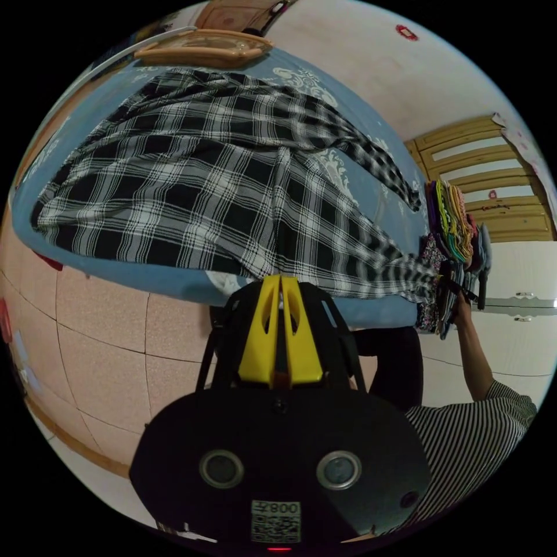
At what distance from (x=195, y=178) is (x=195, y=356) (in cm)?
91.2

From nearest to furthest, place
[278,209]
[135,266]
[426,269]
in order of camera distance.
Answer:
[135,266] < [278,209] < [426,269]

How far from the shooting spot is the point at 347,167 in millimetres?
372

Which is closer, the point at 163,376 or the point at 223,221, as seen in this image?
the point at 223,221

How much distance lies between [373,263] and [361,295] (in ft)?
0.352

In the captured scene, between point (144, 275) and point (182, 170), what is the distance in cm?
15.9

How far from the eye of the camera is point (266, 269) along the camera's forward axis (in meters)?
0.253

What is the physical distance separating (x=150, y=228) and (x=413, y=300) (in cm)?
80.5

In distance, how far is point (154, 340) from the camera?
687mm

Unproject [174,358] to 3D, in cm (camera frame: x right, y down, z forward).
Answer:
(-59.2, 42.1, 74.2)

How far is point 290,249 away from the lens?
27.9 centimetres

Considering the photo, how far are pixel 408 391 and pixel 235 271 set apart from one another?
692 millimetres

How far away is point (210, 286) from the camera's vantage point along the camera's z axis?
0.225 meters

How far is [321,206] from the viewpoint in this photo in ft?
1.035

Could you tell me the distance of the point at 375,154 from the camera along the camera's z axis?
0.430 m

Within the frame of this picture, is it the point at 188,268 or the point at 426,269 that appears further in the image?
the point at 426,269

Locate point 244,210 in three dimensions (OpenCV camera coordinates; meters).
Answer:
(-0.055, -0.110, 0.231)

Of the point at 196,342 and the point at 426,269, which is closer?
the point at 426,269

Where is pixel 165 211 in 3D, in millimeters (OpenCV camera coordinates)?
(-156, -97, 176)

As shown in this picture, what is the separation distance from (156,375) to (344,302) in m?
1.033

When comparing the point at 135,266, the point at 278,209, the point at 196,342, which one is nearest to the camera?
the point at 135,266

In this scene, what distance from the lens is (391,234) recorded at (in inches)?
18.45

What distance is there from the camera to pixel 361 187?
394 millimetres
